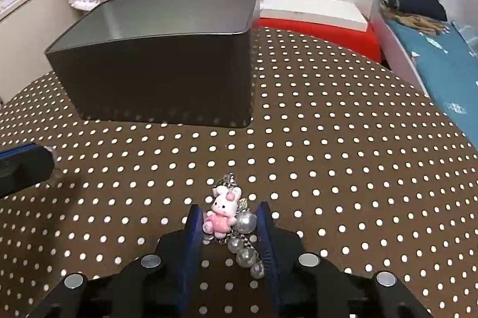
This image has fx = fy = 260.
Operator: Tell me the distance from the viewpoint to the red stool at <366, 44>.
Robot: 992 mm.
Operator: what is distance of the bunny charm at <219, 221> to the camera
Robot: 117 mm.
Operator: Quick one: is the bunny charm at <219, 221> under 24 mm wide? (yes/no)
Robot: Yes.
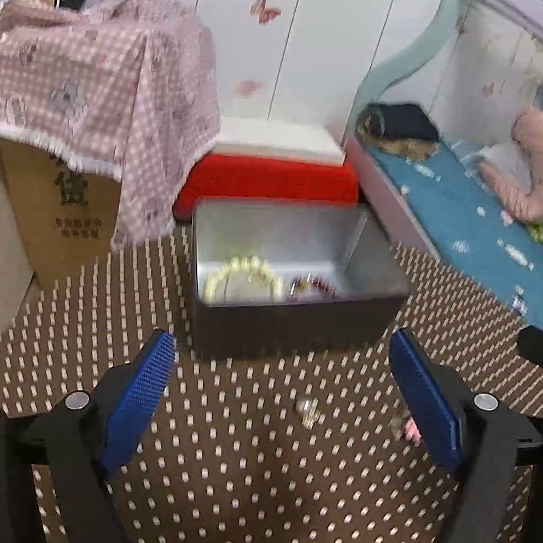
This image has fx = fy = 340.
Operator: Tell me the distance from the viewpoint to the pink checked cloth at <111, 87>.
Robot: 564 mm.
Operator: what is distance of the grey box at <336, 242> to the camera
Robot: 304 mm.
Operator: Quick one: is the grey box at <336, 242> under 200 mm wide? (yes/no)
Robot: Yes.
